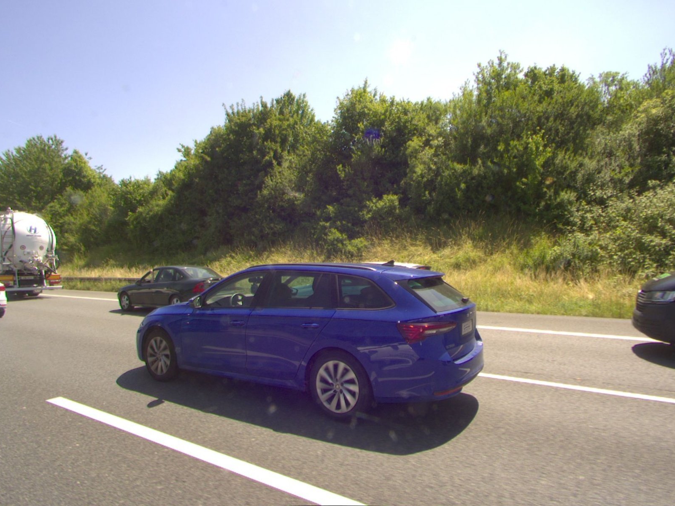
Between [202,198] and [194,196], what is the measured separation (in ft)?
4.15

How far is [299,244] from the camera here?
978 inches

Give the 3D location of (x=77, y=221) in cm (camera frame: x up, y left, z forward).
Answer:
(301, 2609, 4143)

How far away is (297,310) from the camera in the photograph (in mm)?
4186

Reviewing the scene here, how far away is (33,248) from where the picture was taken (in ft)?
59.1

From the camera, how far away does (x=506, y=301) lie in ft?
42.8

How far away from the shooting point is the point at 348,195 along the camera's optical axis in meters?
27.2

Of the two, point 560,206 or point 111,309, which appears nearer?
point 111,309

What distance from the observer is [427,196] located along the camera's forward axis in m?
22.1

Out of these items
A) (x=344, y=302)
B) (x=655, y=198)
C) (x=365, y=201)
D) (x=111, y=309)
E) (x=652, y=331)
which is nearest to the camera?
(x=344, y=302)

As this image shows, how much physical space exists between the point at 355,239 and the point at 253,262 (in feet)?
20.5

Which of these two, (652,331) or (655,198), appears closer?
(652,331)

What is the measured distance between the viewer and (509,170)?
19.9 m

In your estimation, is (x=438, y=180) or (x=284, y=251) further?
(x=284, y=251)

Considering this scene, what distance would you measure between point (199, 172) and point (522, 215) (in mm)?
21604

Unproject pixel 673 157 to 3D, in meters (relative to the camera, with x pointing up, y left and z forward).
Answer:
(3.87, -14.16, 17.68)

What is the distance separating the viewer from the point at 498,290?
1415 centimetres

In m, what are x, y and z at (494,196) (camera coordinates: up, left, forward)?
(2.68, -7.75, 20.55)

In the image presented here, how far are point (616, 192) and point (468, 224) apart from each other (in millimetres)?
6153

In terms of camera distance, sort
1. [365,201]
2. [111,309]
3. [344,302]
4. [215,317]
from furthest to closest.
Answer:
1. [365,201]
2. [111,309]
3. [215,317]
4. [344,302]

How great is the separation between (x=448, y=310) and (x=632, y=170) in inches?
721

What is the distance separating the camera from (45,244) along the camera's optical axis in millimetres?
18450

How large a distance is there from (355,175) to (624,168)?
43.6ft
